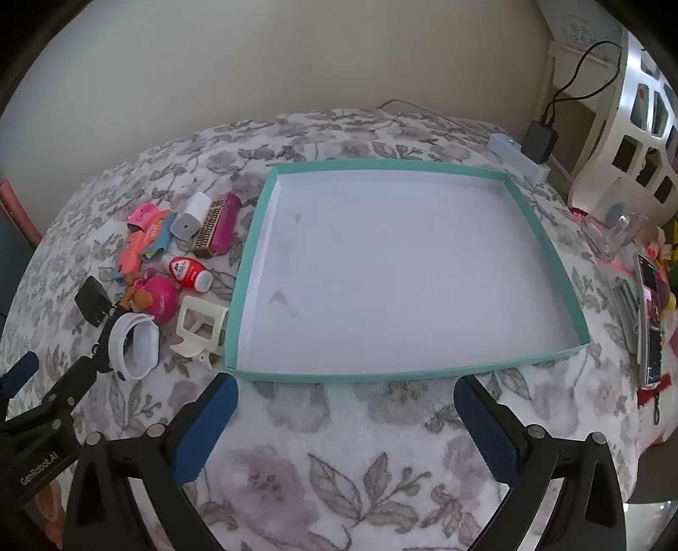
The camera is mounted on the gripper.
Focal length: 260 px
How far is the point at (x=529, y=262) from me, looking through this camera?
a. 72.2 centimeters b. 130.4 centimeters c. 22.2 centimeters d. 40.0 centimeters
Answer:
c.
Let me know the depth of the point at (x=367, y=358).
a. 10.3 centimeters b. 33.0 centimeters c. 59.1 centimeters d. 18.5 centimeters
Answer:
d.
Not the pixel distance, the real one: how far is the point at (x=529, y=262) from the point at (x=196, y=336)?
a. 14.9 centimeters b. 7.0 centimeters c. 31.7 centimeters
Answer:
c.
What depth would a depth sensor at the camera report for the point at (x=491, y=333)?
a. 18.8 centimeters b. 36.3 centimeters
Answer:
a.
